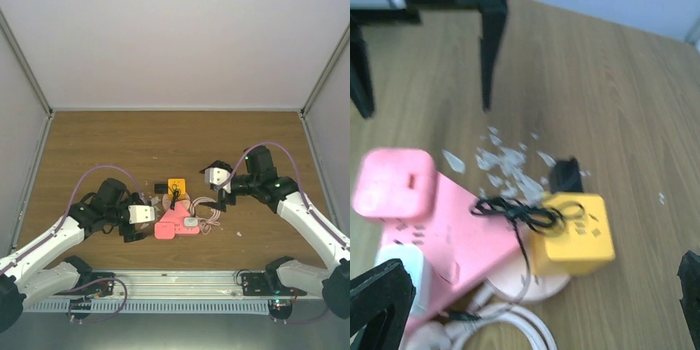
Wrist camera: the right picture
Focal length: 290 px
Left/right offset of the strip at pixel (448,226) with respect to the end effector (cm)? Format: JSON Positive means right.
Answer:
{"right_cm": -8.2}
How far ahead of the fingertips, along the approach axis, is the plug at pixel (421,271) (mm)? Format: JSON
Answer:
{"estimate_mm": 66}
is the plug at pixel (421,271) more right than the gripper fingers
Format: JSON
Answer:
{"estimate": false}
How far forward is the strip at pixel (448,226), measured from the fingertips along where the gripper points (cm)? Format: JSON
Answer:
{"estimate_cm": 12.7}
